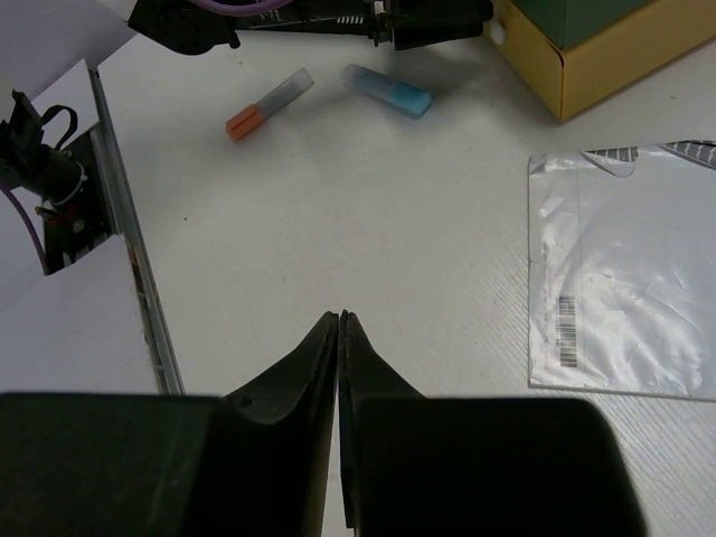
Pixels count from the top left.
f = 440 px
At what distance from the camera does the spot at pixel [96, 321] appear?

19.0 in

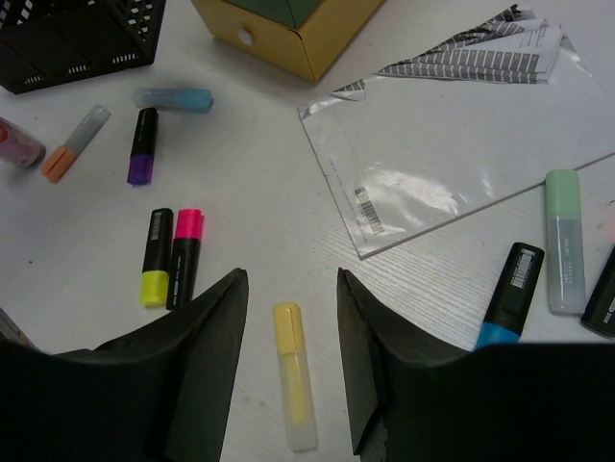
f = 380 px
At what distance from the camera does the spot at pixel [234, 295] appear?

4.8 in

